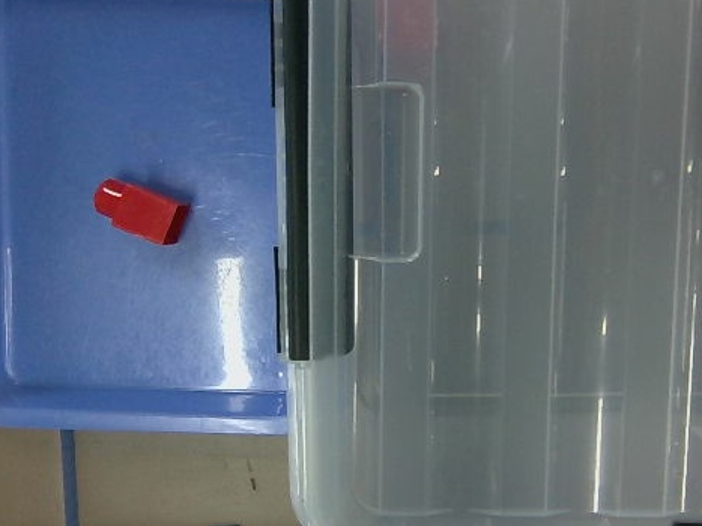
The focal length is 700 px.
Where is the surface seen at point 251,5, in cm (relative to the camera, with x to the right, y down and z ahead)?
(-6.9, -18.0, 49.7)

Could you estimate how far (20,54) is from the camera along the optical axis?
0.510 metres

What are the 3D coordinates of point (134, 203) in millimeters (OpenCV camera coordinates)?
(-146, -40, 487)

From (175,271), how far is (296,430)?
0.692 feet

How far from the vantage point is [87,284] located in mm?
522

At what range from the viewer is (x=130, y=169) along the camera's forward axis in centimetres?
51.3

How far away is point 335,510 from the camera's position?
35.0 cm

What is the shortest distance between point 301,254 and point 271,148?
18.9 centimetres

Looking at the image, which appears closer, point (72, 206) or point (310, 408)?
point (310, 408)

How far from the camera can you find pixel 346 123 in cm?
33.8

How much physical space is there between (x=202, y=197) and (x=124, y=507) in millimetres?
241

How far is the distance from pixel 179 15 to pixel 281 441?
314 mm

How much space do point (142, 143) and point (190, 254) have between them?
8.5cm

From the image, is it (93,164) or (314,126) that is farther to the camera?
(93,164)

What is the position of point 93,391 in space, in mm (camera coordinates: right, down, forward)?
(-188, 95, 527)

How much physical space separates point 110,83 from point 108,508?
31.3 centimetres

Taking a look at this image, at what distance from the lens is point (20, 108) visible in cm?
51.4

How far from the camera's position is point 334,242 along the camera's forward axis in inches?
13.33

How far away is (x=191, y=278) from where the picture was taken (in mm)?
517

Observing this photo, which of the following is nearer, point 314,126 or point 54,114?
point 314,126

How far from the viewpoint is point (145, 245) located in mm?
517
